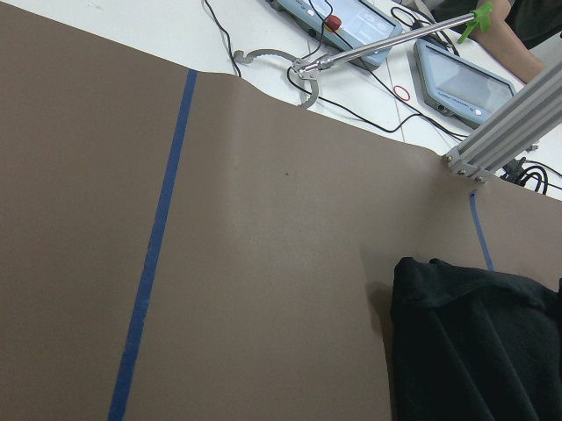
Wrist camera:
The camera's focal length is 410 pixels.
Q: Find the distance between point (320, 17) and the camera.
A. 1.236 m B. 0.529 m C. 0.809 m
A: C
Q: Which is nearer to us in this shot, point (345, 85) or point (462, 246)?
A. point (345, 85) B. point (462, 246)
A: B
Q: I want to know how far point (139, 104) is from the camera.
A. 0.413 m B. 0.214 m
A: A
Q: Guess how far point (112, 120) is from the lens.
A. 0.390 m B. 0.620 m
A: A
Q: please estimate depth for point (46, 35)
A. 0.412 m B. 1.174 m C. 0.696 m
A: A
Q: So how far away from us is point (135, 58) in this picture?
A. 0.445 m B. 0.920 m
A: A
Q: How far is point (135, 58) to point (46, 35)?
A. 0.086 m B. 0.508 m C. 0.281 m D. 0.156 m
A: A
